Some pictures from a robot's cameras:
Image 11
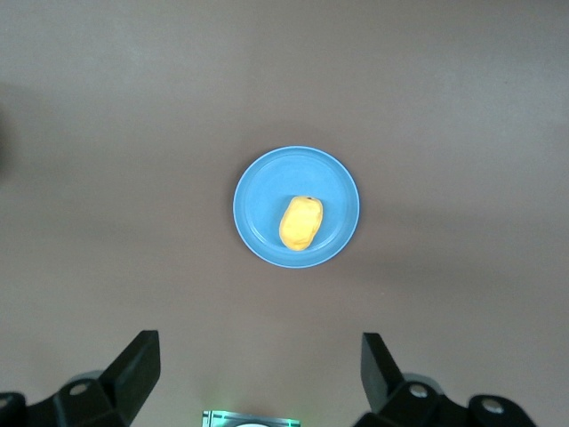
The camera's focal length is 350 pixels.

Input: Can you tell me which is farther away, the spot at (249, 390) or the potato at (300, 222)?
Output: The spot at (249, 390).
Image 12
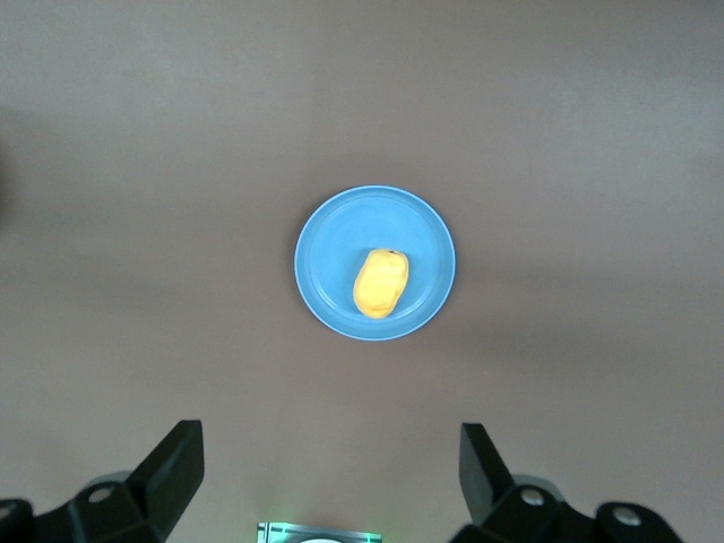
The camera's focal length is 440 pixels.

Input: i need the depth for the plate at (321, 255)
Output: 553 mm.
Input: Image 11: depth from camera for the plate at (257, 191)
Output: 548 mm.
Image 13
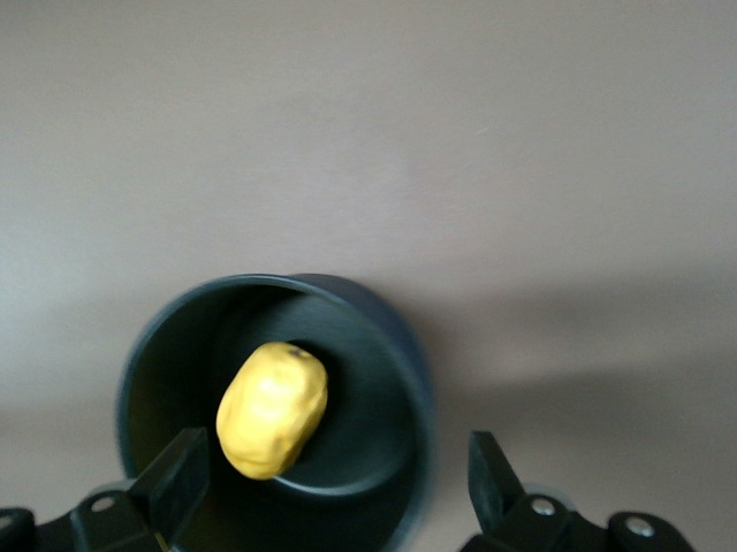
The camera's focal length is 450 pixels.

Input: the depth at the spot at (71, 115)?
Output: 329 mm.
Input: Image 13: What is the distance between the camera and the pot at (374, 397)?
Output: 290 mm.
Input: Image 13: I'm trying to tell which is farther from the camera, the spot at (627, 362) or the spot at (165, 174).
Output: The spot at (165, 174).
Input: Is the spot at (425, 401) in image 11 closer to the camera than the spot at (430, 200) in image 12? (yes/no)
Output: Yes.
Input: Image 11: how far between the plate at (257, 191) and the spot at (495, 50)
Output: 408 mm.
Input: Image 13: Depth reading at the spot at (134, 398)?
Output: 238 mm.
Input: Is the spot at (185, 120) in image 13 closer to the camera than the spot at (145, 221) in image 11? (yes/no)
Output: Yes.
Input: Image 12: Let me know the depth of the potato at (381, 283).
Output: 518 mm.
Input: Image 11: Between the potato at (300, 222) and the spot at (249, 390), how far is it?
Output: 370 mm.
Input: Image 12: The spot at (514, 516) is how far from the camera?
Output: 98 mm.
